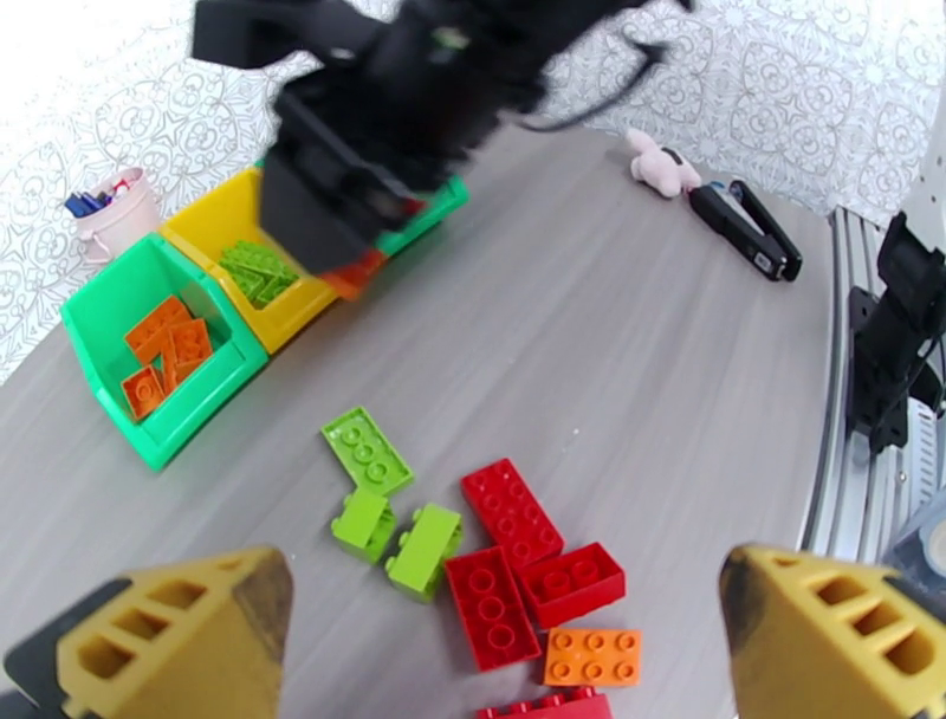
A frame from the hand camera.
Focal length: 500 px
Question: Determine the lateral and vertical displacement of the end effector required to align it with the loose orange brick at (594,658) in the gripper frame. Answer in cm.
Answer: right 4.7cm; down 14.8cm

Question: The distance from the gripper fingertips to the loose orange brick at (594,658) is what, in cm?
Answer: 16.3cm

